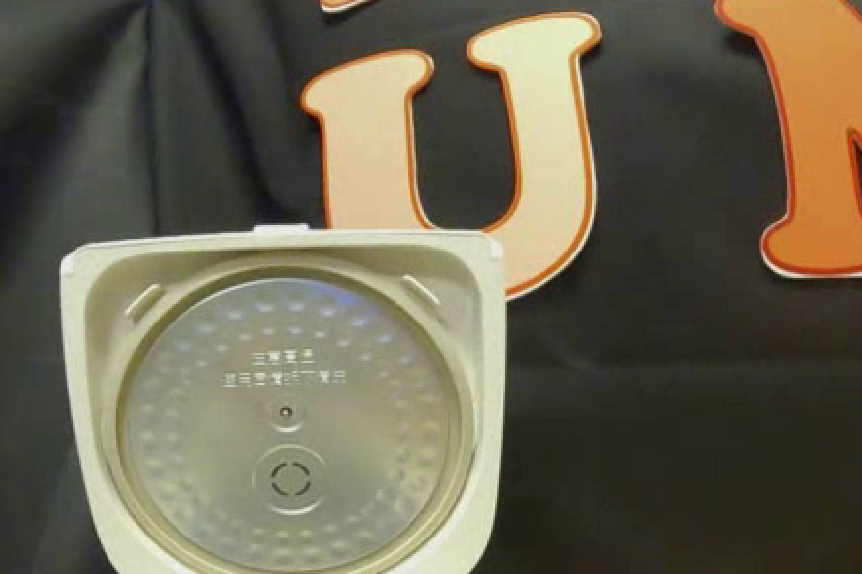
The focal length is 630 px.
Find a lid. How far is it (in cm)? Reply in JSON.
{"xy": [277, 348], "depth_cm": 33.7}
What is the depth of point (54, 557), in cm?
65.6
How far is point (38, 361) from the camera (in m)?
0.684
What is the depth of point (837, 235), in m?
0.400
